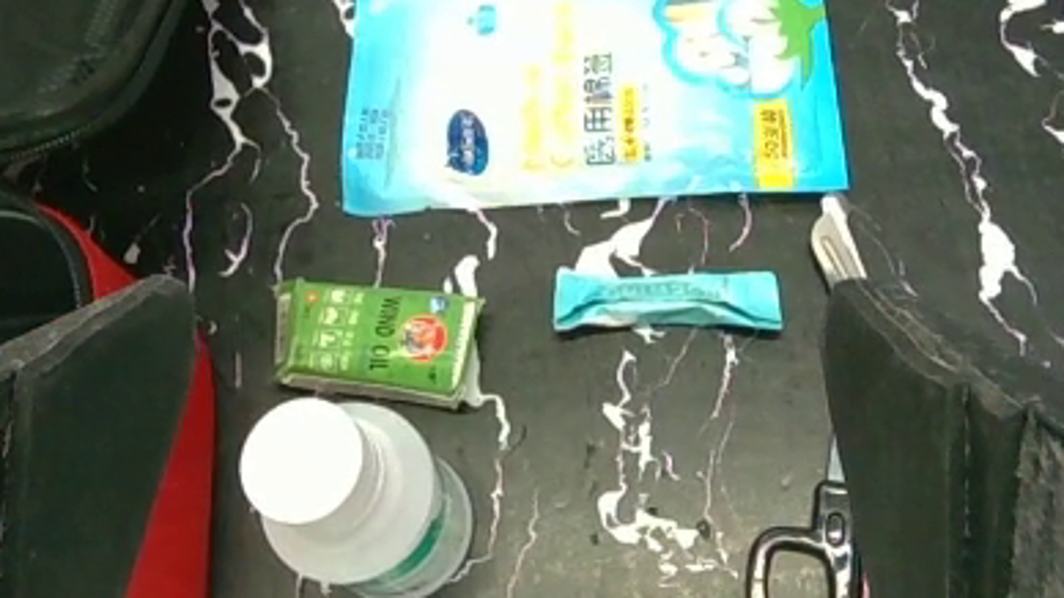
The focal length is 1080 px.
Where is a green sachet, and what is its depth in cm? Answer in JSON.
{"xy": [379, 338], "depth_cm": 34.0}
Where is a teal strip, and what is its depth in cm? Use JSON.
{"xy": [667, 303], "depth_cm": 35.0}
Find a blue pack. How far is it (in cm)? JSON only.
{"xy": [590, 89], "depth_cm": 38.1}
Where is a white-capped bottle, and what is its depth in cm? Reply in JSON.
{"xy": [352, 495], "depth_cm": 24.6}
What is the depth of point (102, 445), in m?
0.118
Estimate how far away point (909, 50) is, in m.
0.395
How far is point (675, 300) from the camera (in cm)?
35.0
